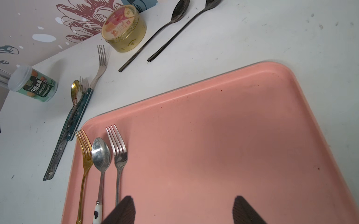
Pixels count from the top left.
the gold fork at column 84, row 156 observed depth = 294 mm
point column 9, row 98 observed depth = 524 mm
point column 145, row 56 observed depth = 349 mm
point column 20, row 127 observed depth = 434 mm
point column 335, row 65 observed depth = 201 mm
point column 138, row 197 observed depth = 232 mm
